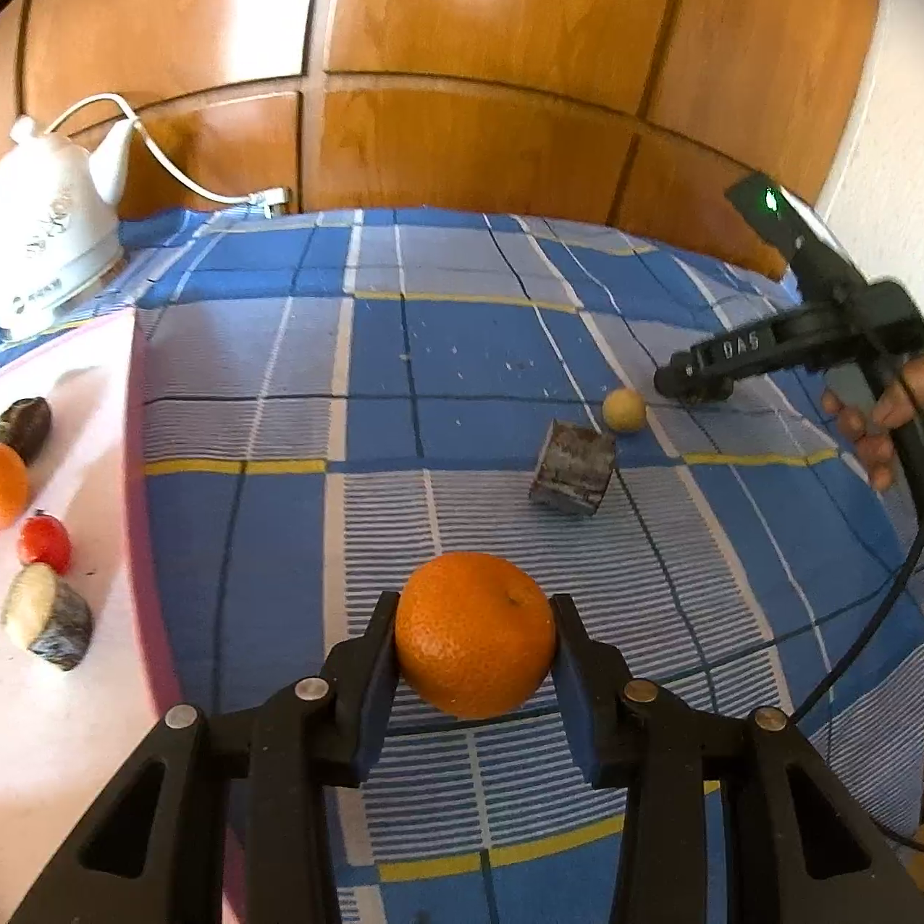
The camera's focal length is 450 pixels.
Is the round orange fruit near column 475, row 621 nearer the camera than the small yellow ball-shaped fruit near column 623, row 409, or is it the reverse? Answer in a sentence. Out of the round orange fruit near column 475, row 621 and the small yellow ball-shaped fruit near column 623, row 409, closest to the camera is the round orange fruit.
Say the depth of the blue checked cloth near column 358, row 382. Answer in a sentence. The range from the camera to the blue checked cloth near column 358, row 382 is 21.9 centimetres.
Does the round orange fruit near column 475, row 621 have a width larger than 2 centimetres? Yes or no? Yes
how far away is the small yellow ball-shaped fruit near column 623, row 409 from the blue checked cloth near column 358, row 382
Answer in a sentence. Between the blue checked cloth near column 358, row 382 and the small yellow ball-shaped fruit near column 623, row 409, the distance is 13.7 centimetres.
